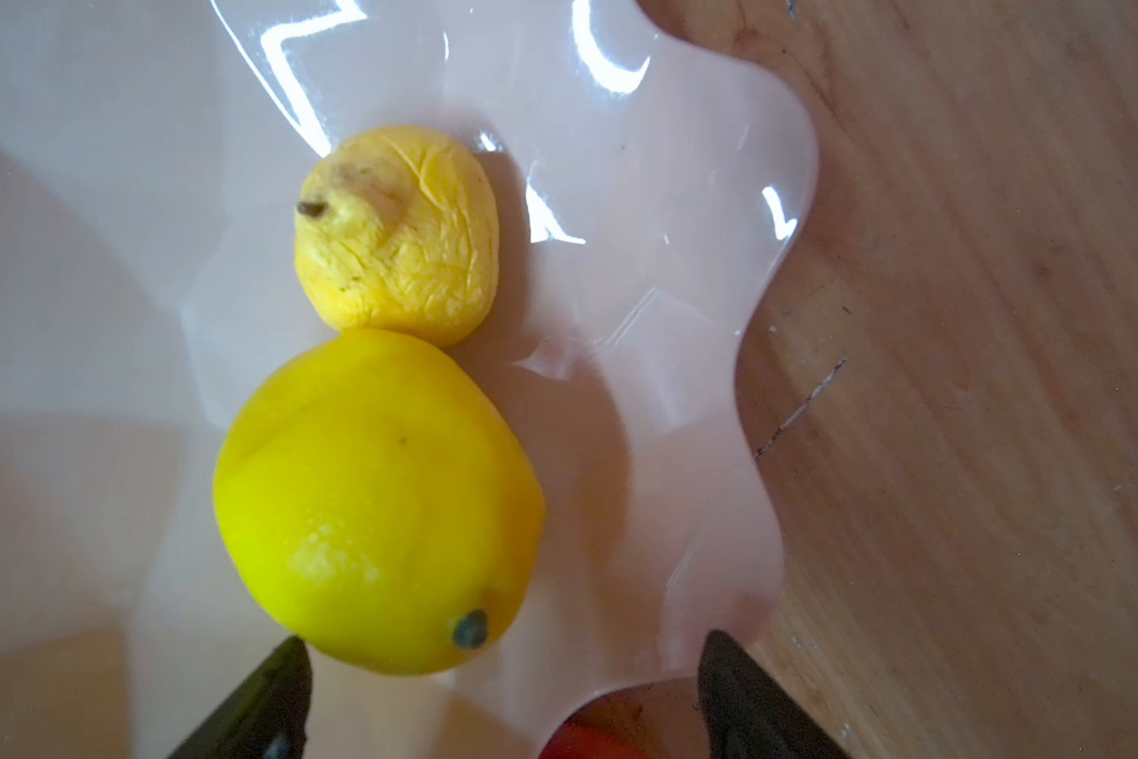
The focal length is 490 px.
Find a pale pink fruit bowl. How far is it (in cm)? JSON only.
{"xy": [54, 186], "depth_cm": 13.8}
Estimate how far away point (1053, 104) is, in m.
0.19
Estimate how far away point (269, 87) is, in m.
0.15
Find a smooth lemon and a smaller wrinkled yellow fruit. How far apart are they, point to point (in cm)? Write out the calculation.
Smooth lemon: at (377, 501), depth ≈ 8.5 cm
Smaller wrinkled yellow fruit: at (399, 235), depth ≈ 10.8 cm
Difference in the image plane ≈ 5.0 cm
Depth difference = 10.8 − 8.5 = 2.3 cm
Total distance = √(difference in the image plane² + depth difference²) = √(5.0² + 2.3²) = 5.5 cm
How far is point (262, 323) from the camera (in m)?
0.15
